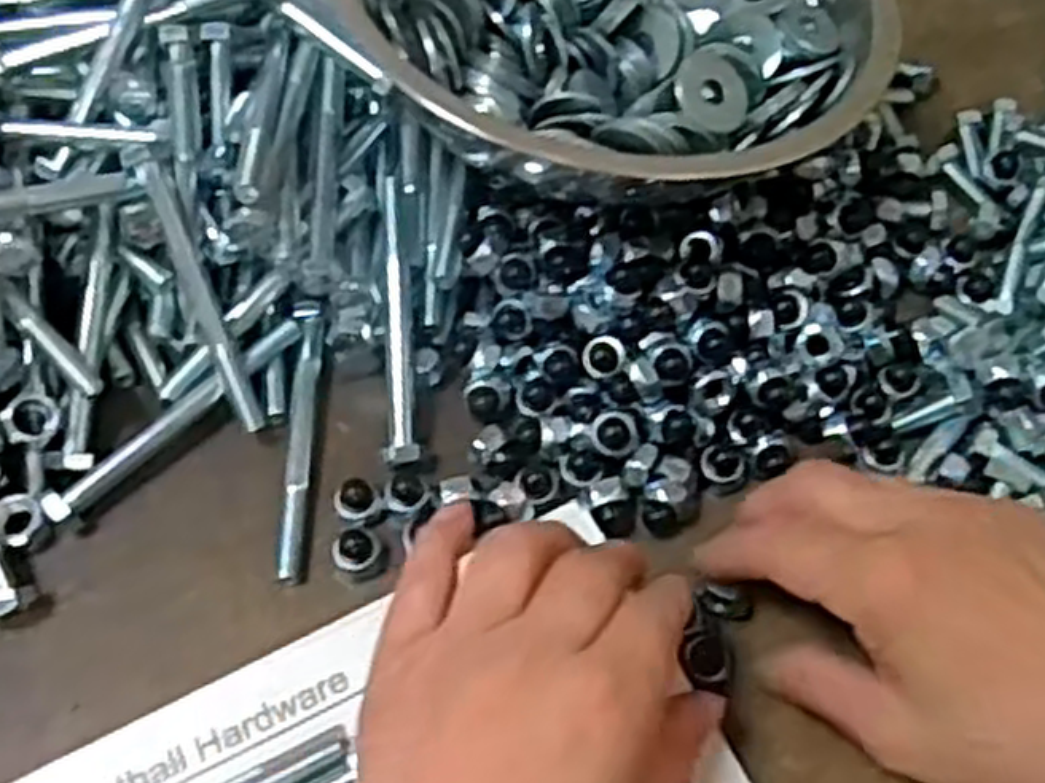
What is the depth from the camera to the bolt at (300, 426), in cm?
41.2
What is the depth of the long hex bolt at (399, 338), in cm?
41.3
